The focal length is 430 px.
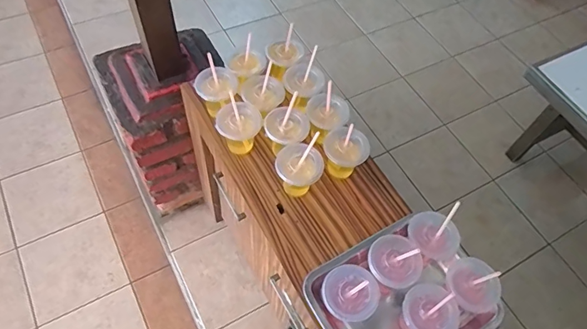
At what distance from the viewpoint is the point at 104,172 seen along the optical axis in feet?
5.387

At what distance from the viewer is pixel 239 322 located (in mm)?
1297

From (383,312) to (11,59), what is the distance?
1913 mm

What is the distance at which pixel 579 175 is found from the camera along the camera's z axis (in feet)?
5.446

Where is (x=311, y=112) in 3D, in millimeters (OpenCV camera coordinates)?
(39, -109, 907)

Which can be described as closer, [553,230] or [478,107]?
[553,230]

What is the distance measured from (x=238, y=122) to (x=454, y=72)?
1372 mm

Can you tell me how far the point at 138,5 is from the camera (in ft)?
3.174

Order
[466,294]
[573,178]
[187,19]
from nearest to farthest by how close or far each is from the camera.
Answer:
[466,294]
[573,178]
[187,19]

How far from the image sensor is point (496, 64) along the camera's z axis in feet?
6.322

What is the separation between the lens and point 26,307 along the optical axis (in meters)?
1.369

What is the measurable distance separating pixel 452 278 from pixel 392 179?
3.007 ft

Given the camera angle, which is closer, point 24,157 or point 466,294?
point 466,294

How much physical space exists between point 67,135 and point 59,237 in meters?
0.430

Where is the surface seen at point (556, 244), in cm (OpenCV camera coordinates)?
(93.0, 28.5, 150.2)

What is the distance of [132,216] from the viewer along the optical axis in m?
1.564

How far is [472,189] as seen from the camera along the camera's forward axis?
161.7 cm

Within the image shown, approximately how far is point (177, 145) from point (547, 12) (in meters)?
1.955

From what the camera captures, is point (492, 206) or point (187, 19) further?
point (187, 19)

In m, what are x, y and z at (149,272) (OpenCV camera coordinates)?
(-0.485, 0.365, 1.459)

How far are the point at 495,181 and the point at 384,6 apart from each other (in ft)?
3.360

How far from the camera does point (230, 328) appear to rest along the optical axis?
4.230ft

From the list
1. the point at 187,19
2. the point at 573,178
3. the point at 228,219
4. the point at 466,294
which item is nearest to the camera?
the point at 466,294
